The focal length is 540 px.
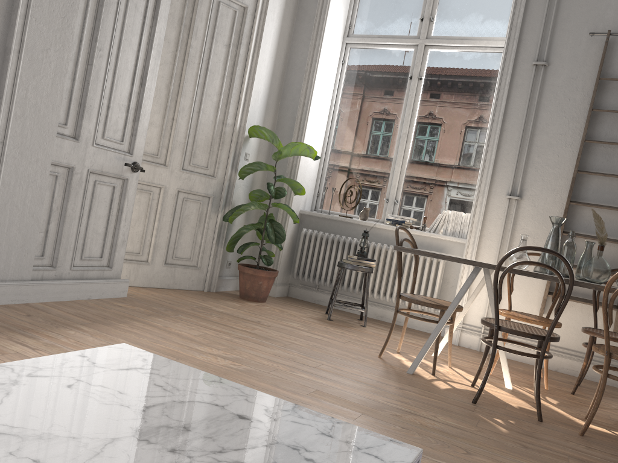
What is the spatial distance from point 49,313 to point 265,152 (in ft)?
9.63

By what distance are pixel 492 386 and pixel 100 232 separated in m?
2.89

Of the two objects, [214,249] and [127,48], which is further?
[214,249]

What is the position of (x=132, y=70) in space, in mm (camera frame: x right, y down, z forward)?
(-1266, -1186, 3837)

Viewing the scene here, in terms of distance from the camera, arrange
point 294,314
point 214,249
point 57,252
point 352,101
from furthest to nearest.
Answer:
point 352,101
point 214,249
point 294,314
point 57,252

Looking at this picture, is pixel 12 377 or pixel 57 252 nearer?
pixel 12 377

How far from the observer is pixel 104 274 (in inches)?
154

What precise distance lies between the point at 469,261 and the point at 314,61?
10.5 feet

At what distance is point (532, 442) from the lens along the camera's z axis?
8.21ft

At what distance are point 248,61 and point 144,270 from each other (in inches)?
84.2

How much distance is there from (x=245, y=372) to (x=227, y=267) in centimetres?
263

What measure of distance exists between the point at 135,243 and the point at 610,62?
4.20 meters

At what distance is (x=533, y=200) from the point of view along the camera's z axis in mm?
4539

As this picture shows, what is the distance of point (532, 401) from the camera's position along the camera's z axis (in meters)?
3.27

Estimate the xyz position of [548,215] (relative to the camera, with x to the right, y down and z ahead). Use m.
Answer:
(2.00, -0.17, 4.48)

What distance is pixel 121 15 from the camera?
366 cm

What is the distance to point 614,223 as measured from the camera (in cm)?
427

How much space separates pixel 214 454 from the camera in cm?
92

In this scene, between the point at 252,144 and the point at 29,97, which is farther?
the point at 252,144

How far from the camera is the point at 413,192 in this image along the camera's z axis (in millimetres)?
5499

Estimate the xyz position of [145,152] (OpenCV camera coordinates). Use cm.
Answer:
(-138, -71, 451)

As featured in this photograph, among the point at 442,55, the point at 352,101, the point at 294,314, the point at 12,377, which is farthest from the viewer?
the point at 352,101

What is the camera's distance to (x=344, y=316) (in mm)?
5143
